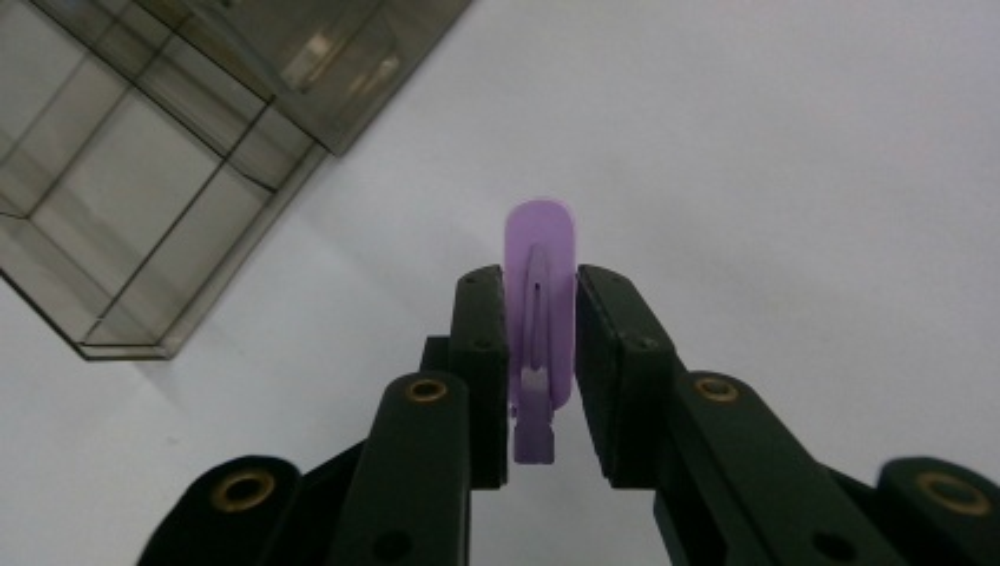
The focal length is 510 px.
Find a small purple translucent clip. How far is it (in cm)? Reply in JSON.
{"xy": [538, 251], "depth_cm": 9.1}
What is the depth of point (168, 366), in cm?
16.6
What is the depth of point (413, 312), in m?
0.160
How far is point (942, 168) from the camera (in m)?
0.149
